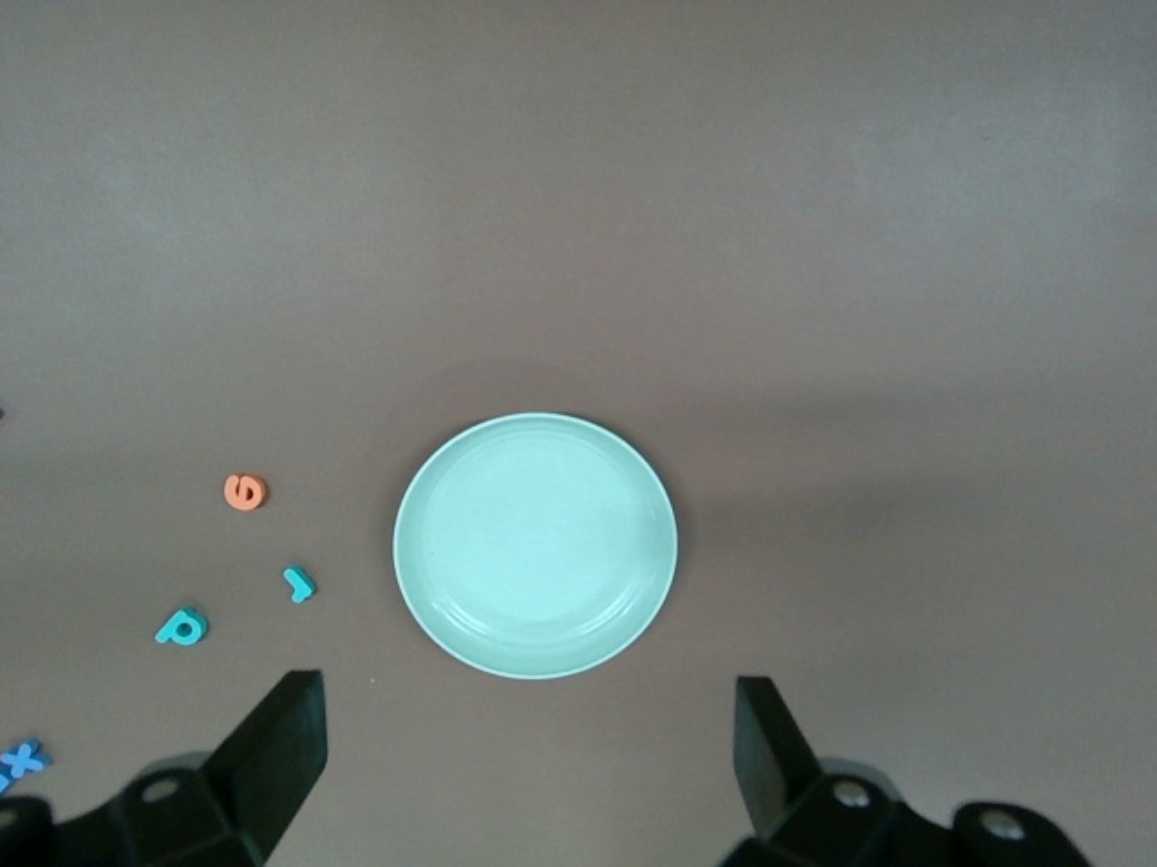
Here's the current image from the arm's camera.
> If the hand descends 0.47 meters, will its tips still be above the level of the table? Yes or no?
no
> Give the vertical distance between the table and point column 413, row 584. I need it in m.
0.021 meters
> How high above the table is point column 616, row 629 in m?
0.016 meters
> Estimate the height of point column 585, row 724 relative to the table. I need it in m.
0.000 meters
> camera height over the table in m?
0.485 meters
